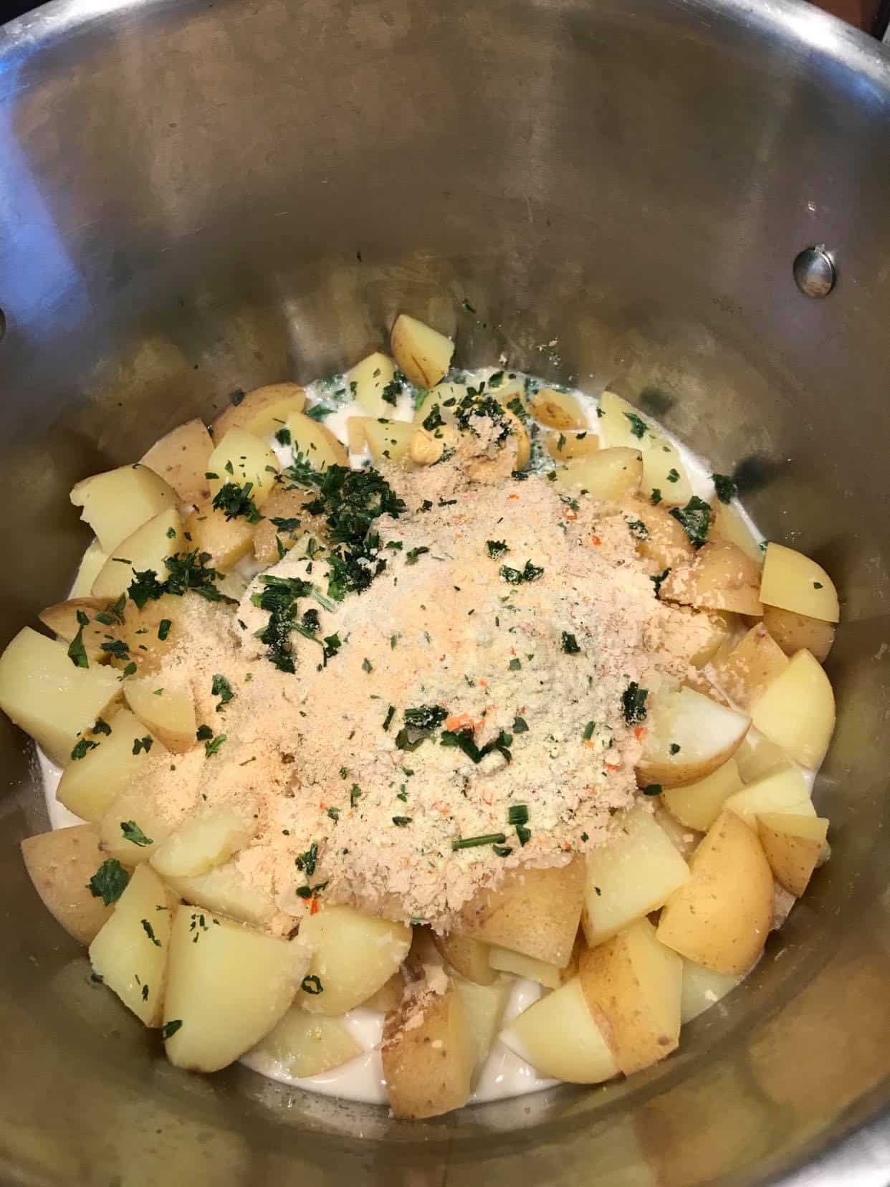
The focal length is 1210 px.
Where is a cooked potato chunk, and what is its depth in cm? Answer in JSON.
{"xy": [224, 988], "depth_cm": 32.4}
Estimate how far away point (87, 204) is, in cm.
37.4
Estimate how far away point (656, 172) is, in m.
0.383
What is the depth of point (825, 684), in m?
0.377
